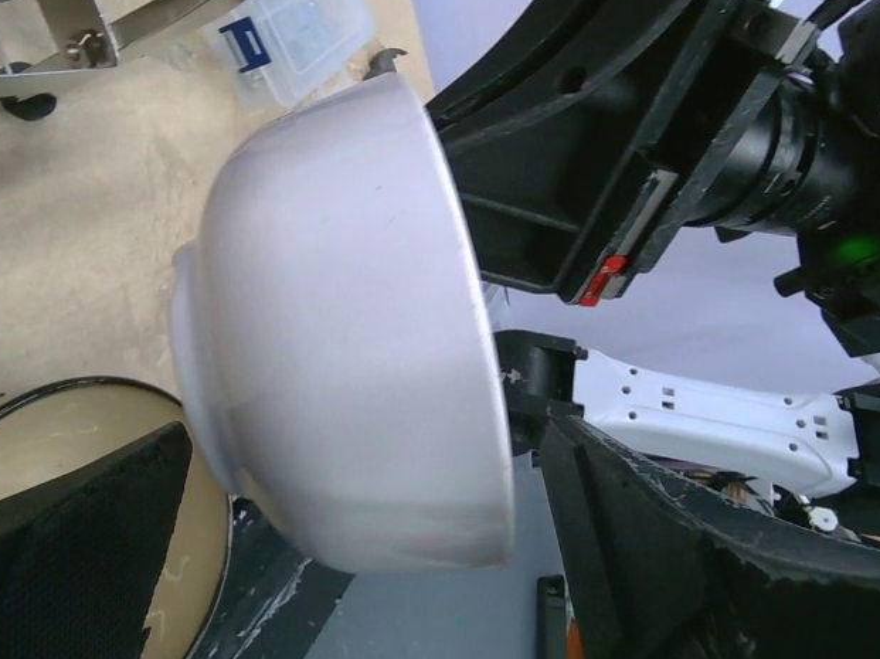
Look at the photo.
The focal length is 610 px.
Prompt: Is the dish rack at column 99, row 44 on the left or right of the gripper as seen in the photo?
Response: Going by the photo, left.

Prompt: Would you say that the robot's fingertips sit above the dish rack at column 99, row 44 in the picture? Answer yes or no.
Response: No.

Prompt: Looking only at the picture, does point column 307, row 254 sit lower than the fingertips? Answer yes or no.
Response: No.

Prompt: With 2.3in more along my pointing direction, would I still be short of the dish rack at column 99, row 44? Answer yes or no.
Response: yes

